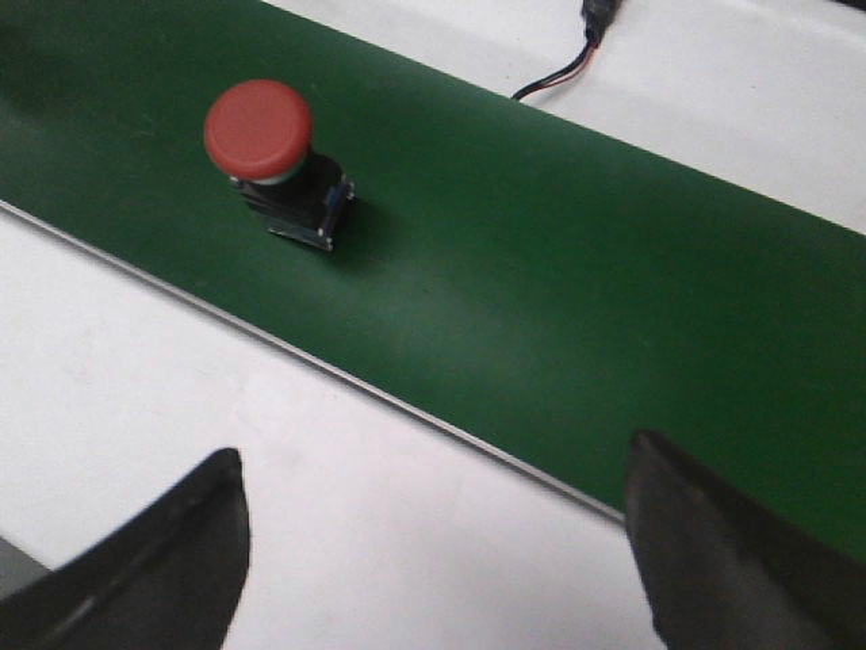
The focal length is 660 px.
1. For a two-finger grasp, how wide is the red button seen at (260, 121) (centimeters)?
3 centimeters.
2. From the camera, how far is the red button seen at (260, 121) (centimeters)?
21 centimeters.
